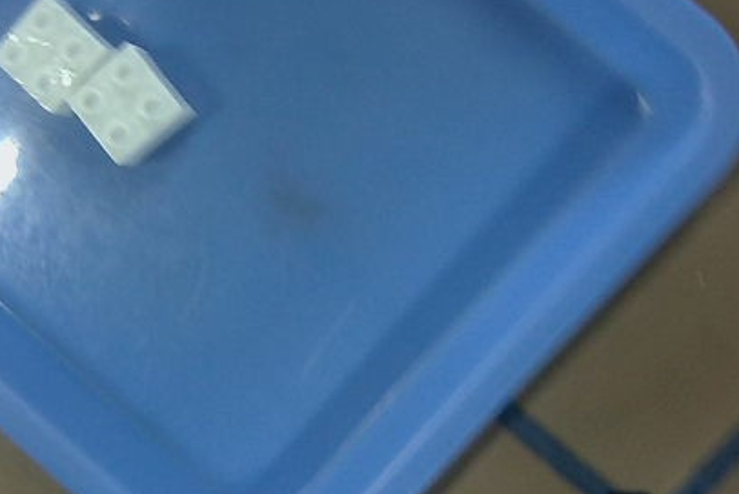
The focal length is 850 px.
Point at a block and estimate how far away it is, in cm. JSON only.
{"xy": [126, 104], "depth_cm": 30.9}
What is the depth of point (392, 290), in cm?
31.8
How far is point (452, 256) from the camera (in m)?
0.314
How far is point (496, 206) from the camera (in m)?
0.310
